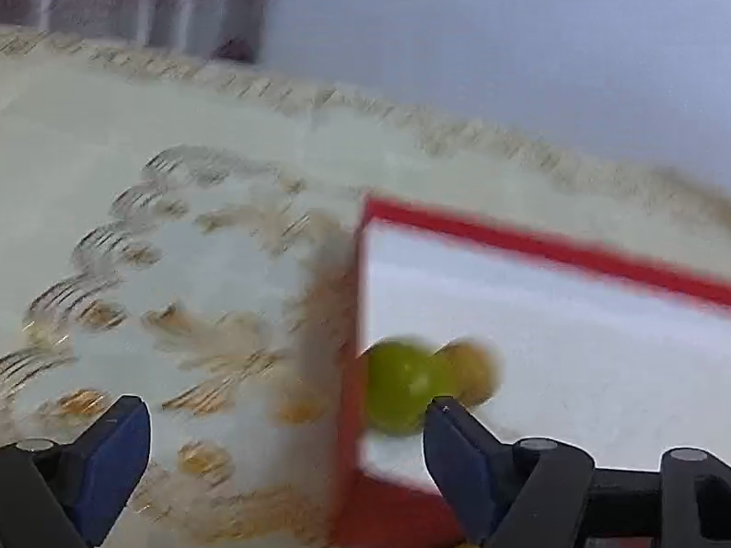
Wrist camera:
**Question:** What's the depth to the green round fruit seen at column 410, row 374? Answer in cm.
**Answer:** About 22.5cm

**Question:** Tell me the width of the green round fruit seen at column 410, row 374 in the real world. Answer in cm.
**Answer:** About 3.1cm

